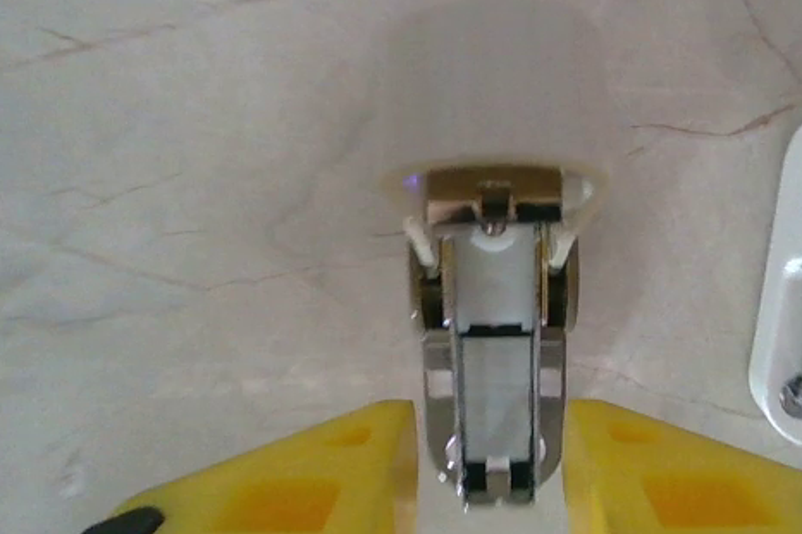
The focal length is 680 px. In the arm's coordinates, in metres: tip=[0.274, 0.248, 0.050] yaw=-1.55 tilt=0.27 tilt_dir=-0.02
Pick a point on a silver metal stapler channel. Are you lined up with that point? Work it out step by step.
Silver metal stapler channel: at (486, 317)
Spot straight below the gripper: (486, 368)
Error right in the image: about 0.000 m
Error up in the image: about 0.011 m
Image right, in the arm's axes = (cos(yaw), sin(yaw)) = (cos(-1.55), sin(-1.55)) = (0.021, -1.000)
Image up, in the arm's axes = (-sin(yaw), cos(yaw)) = (1.000, 0.021)
Move = error right * image right + error up * image up = 0.000 * (0.021, -1.000) + 0.011 * (1.000, 0.021) = (0.011, 0.000) m
Target = tip + move = (0.274, 0.248) + (0.011, 0.000) = (0.285, 0.248) m
Distance to move = sqrt(0.011^2 + 0.000^2) = 0.011 m
Lined up (within 0.02 m)? 0.011 < 0.02, so yes
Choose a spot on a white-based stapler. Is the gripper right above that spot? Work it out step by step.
White-based stapler: at (797, 266)
Spot straight below the gripper: (486, 368)
Error right in the image: about 0.057 m
Error up in the image: about 0.014 m
Image right, in the arm's axes = (cos(yaw), sin(yaw)) = (cos(-1.55), sin(-1.55)) = (0.021, -1.000)
Image up, in the arm's axes = (-sin(yaw), cos(yaw)) = (1.000, 0.021)
Move = error right * image right + error up * image up = 0.057 * (0.021, -1.000) + 0.014 * (1.000, 0.021) = (0.015, -0.057) m
Target = tip + move = (0.274, 0.248) + (0.015, -0.057) = (0.289, 0.191) m
Distance to move = sqrt(0.015^2 + (-0.057)^2) = 0.059 m
Lined up (within 0.02 m)? 0.059 >= 0.02, so no
